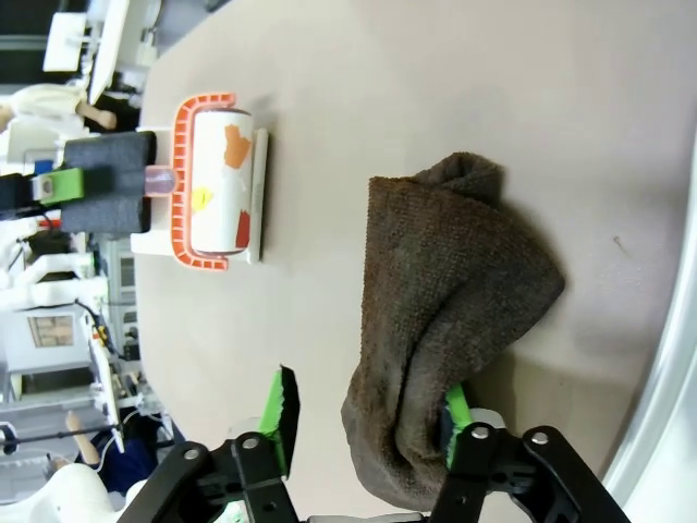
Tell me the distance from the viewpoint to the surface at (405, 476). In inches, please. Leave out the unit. 6.2
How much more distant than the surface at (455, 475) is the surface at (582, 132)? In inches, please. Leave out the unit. 2.1
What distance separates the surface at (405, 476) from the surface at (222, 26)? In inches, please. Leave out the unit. 17.5
